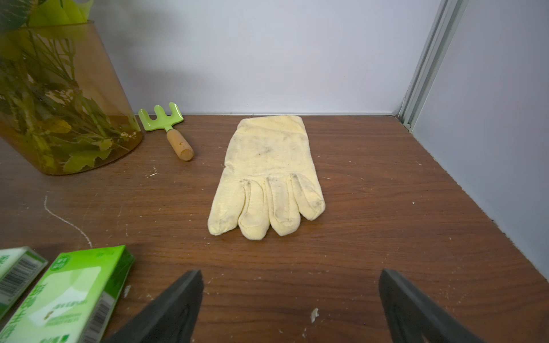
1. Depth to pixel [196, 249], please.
about 20.7 cm
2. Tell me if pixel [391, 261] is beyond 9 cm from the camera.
yes
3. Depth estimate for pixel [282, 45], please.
about 39.2 cm
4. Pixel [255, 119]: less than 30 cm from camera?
no
